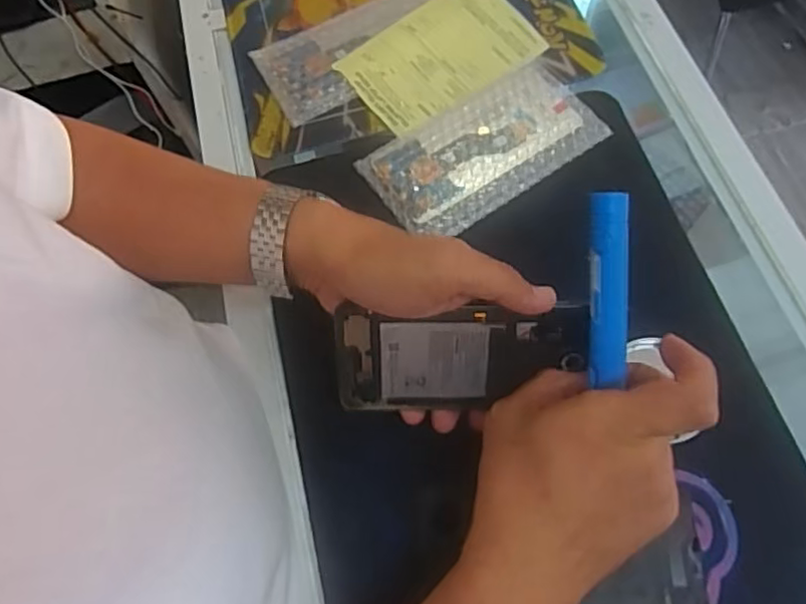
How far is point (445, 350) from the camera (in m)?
0.361
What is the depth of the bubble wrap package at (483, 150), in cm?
49.0
